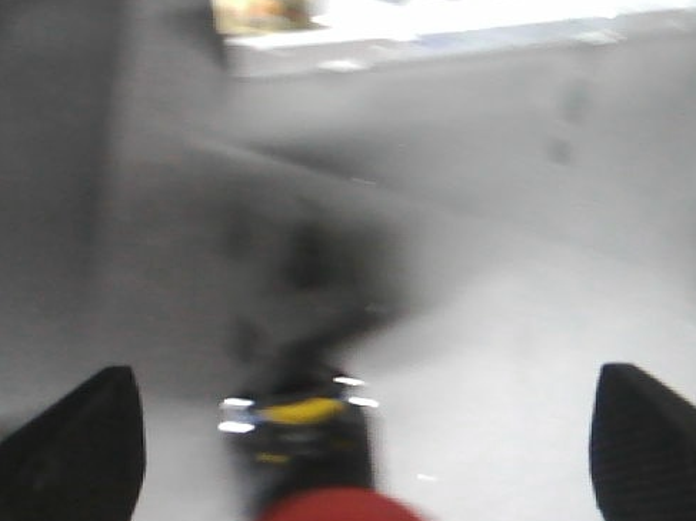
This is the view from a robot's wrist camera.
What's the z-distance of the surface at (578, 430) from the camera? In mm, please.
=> From the lens, the surface at (578, 430) is about 191 mm away.
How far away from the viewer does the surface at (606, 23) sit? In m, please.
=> The surface at (606, 23) appears at a camera distance of 0.178 m.
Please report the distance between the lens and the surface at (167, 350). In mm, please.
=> The camera sees the surface at (167, 350) at a depth of 172 mm.
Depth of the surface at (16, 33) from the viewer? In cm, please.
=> Seen from the camera, the surface at (16, 33) lies at a depth of 16.1 cm.
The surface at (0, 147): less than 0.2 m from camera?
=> yes
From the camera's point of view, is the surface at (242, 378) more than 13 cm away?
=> yes
